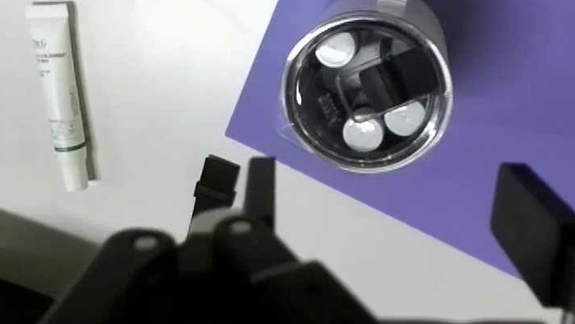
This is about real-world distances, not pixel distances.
1. how far between the spot at pixel [494, 244] and the spot at pixel [287, 170]
155 mm
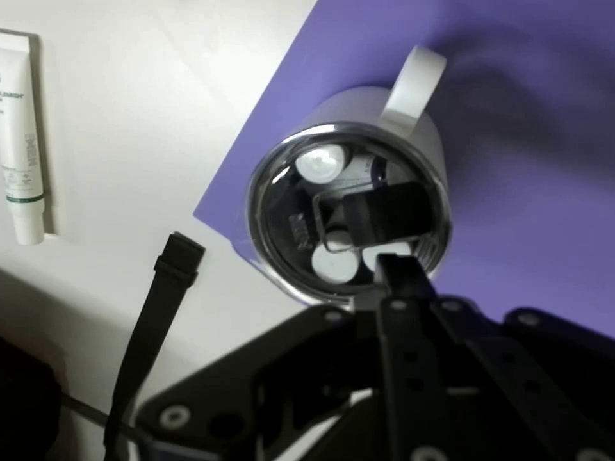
2. how far between the spot at pixel [357, 299] and the spot at pixel [120, 84]
206 mm
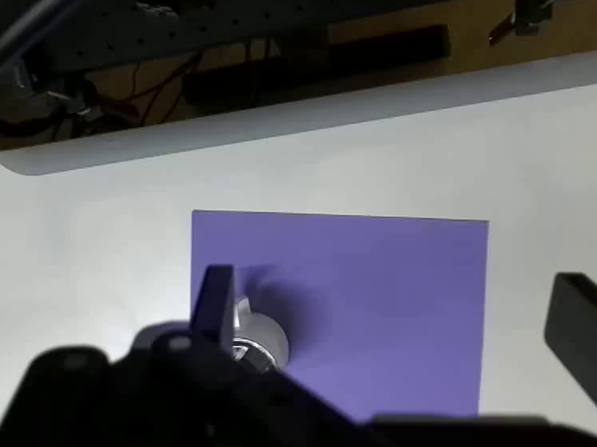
3. how far between the spot at pixel [424, 90] and the spot at pixel [593, 34]
1072 mm
